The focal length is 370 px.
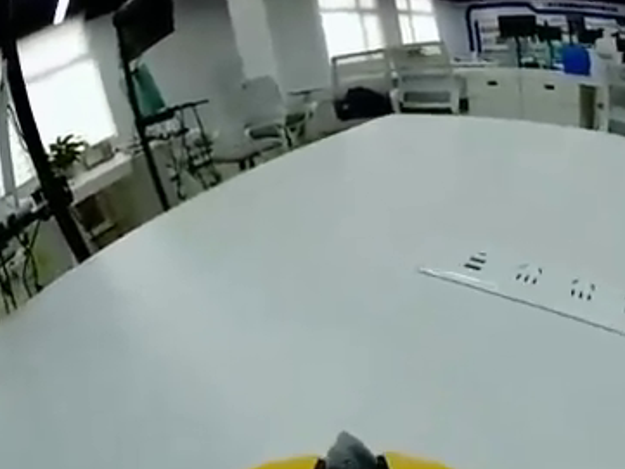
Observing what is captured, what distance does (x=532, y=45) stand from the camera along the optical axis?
4277 millimetres

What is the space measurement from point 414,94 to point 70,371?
274.2 centimetres

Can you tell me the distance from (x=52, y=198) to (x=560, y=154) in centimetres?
91.6

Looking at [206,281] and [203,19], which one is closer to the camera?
[206,281]

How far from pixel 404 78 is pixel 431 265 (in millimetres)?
2644

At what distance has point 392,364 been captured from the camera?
0.634 feet

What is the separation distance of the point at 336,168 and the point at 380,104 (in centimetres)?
201.0

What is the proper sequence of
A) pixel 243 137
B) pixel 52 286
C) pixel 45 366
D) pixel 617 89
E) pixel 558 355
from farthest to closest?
pixel 243 137 > pixel 617 89 > pixel 52 286 > pixel 45 366 > pixel 558 355

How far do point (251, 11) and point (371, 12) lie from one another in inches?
96.80

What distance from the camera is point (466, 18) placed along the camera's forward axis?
18.651 feet

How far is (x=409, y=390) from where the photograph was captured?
174 millimetres

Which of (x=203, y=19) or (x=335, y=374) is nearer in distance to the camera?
(x=335, y=374)

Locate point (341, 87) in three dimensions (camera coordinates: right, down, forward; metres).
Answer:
(0.217, -1.196, 2.787)

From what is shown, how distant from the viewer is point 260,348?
0.231m

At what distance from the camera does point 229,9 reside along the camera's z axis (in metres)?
4.340

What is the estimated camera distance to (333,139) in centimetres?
76.9

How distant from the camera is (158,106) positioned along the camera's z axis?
154.9 centimetres

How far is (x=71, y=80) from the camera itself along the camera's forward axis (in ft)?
11.102

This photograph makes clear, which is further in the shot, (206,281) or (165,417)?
(206,281)

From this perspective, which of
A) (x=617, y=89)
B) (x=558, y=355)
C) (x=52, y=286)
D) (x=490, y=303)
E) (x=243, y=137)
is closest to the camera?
(x=558, y=355)

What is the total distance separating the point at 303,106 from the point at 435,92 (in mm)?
1415

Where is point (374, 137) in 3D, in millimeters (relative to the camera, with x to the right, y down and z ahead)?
(121, -197, 712)

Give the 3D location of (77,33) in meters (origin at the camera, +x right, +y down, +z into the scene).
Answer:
(-2.864, -2.577, 3.285)
